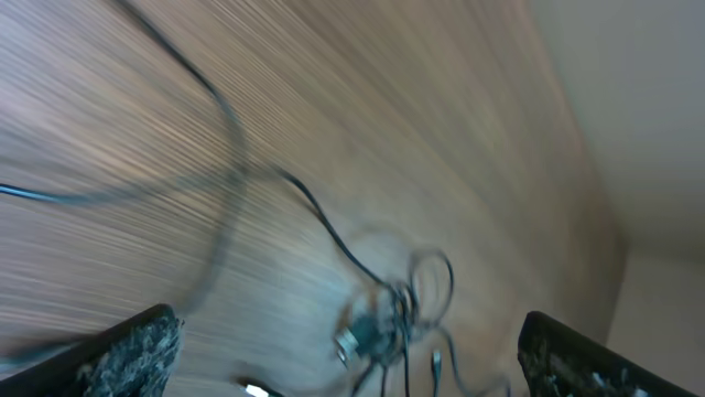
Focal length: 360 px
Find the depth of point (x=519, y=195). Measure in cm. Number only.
45.4
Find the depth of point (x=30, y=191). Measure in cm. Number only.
15.3
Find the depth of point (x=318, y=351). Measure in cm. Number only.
26.9
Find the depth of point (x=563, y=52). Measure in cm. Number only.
46.1
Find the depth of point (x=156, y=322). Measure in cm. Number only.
8.5
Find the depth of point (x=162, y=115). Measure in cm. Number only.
18.3
